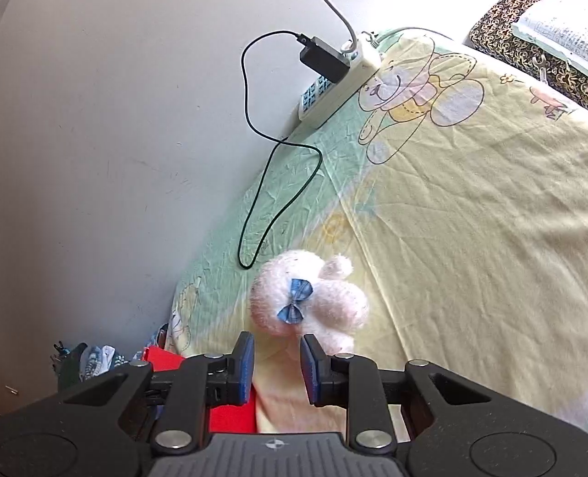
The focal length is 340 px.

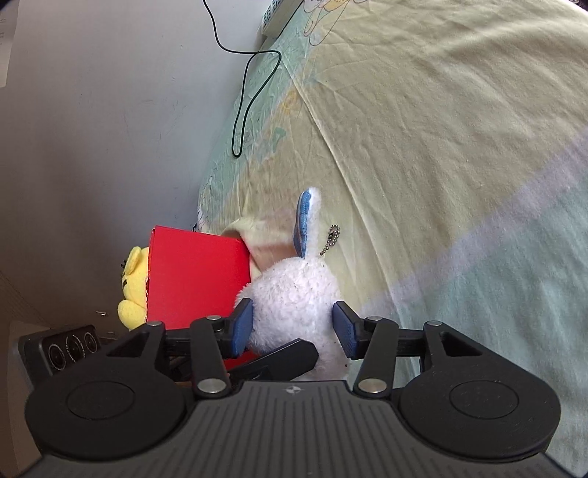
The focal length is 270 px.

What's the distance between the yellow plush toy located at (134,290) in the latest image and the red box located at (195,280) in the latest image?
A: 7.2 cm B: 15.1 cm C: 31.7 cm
A
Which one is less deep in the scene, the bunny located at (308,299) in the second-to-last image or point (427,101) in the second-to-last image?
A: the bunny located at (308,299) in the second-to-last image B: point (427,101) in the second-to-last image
A
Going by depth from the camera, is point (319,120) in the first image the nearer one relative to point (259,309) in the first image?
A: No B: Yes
A
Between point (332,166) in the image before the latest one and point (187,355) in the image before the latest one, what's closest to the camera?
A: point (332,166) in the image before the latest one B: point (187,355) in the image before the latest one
A
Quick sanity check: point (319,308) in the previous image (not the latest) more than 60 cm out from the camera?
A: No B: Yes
A
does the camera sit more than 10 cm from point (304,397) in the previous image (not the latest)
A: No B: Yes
B
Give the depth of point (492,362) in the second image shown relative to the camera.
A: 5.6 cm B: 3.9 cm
A
